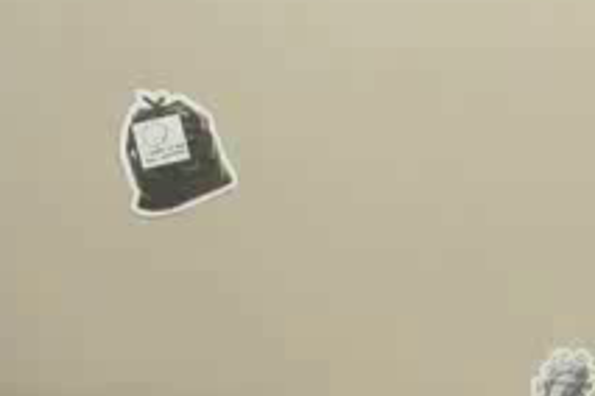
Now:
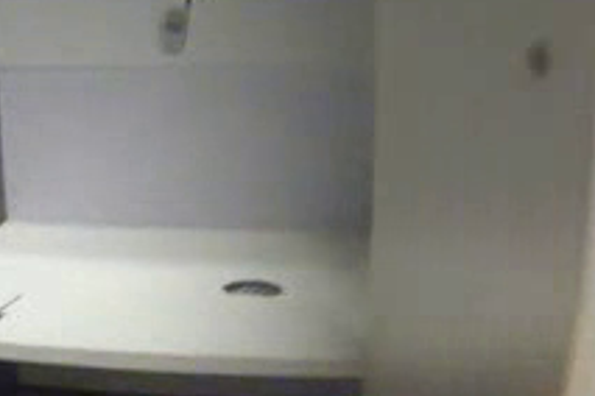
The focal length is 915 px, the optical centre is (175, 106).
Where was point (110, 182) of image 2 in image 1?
hidden
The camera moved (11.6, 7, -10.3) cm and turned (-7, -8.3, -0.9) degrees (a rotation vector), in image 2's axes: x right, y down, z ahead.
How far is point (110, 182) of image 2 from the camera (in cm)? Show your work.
Same point in image 1: hidden, so can't triangulate
Estimated depth ≈ 83.0 cm
